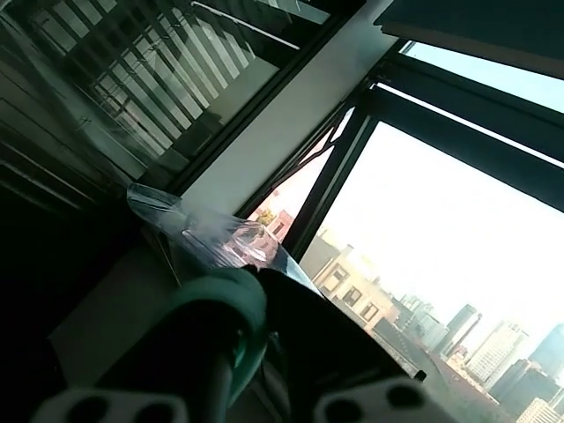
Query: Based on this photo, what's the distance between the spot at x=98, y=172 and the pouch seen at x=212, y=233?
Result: around 8.0 in
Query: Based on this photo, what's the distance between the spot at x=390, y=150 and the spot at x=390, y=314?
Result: around 14.0 in
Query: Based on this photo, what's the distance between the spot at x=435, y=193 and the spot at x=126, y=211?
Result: around 22.9 in
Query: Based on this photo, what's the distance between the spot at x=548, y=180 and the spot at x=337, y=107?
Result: around 16.7 in
